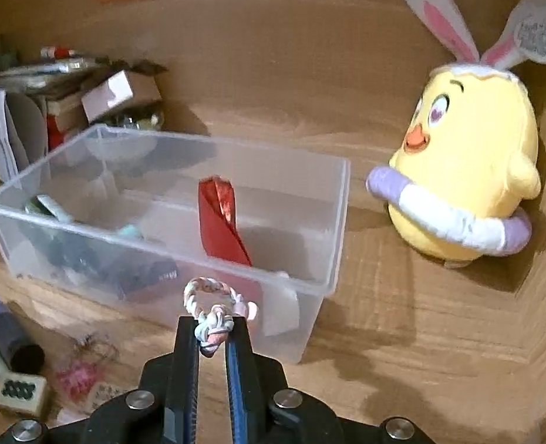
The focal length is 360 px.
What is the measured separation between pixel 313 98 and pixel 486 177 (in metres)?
0.226

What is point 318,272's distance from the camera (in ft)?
0.984

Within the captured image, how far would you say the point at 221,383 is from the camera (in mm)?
206

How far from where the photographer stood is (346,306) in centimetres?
27.0

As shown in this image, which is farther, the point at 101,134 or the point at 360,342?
the point at 101,134

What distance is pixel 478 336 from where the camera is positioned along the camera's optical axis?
0.249 metres

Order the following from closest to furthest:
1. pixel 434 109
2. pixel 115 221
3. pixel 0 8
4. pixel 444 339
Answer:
pixel 444 339 → pixel 434 109 → pixel 115 221 → pixel 0 8

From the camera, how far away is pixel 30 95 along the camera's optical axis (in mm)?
337

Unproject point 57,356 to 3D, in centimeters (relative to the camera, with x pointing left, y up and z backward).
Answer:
(14.3, -9.2, -20.2)

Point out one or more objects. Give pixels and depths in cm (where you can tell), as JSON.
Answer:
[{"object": "red packet", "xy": [222, 219], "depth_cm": 25.4}, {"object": "purple tube", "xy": [7, 329], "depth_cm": 18.3}, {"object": "pink trinket", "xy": [75, 374], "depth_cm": 19.1}, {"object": "mahjong-like tile", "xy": [20, 393], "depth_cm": 15.7}, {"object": "yellow chick plush", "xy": [468, 167], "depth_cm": 24.7}, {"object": "small braided pink-and-white hair tie", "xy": [213, 305]}]

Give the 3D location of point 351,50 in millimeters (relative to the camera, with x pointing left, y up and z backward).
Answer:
(-92, 186, -362)

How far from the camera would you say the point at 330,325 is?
0.253 m

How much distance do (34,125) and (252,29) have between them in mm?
283

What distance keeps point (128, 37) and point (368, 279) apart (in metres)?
0.406

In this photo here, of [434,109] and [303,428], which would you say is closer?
[303,428]

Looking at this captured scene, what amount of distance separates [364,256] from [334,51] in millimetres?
222

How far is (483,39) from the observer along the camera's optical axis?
30.8 cm

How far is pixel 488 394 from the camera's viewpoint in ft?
0.673
